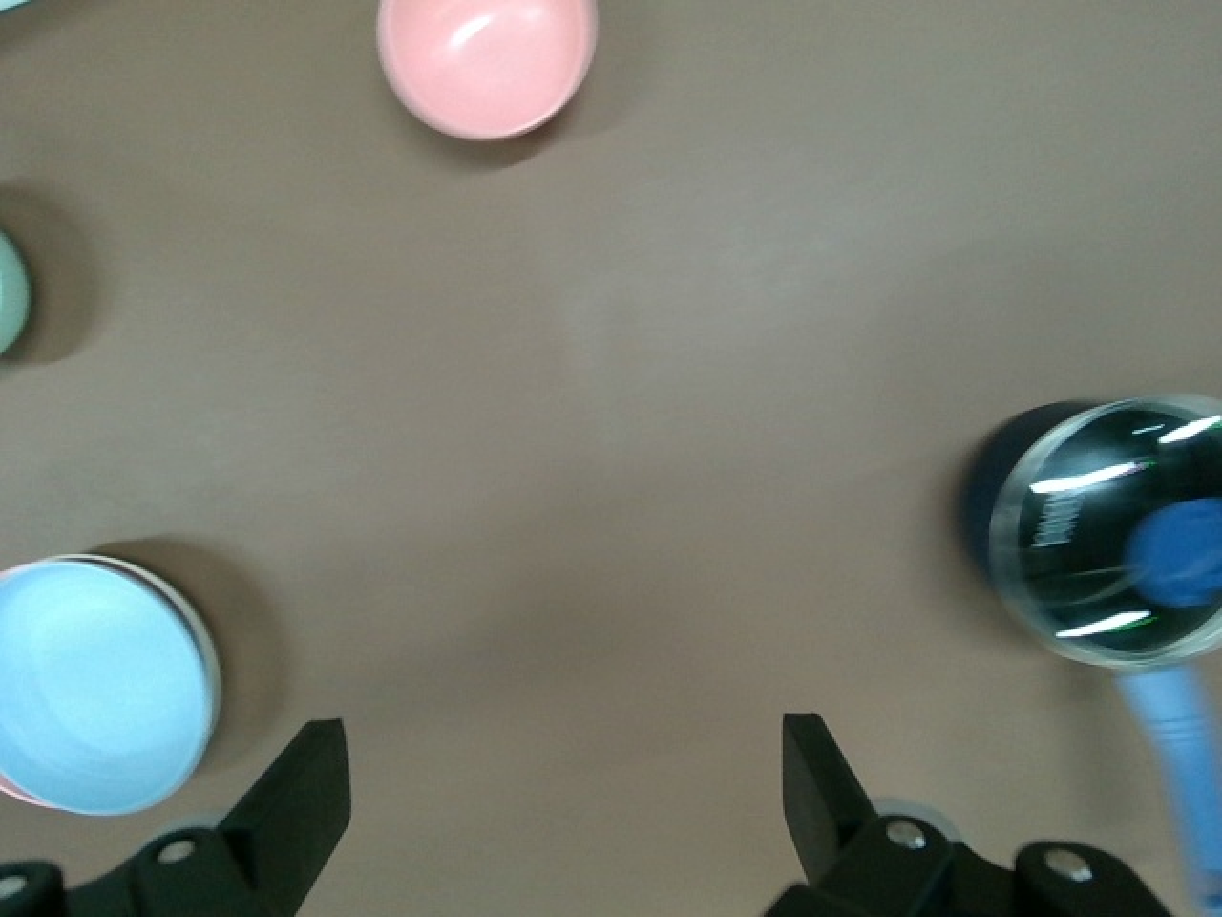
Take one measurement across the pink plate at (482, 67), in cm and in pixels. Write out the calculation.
Actual size ≈ 13.5 cm
Edges: (384, 69), (587, 69)
Size in the image = 587 - 384 = 203 px
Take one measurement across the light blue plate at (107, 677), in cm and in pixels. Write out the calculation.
Actual size ≈ 19.5 cm
Edges: (109, 560), (109, 812)
Size in the image = 812 - 560 = 252 px
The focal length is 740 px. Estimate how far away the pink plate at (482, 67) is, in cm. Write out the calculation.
Distance from the camera = focal length · actual size / size in the image = 740 · 13.5 / 203 = 49.2 cm
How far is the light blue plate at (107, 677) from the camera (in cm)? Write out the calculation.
Distance from the camera = focal length · actual size / size in the image = 740 · 19.5 / 252 = 57.3 cm
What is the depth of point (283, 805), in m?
0.121
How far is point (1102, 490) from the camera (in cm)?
46.2
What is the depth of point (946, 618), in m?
0.563
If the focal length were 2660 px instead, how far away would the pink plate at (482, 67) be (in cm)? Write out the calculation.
Distance from the camera = focal length · actual size / size in the image = 2660 · 13.5 / 203 = 176.9 cm
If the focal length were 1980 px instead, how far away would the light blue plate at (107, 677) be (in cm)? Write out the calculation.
Distance from the camera = focal length · actual size / size in the image = 1980 · 19.5 / 252 = 153.2 cm
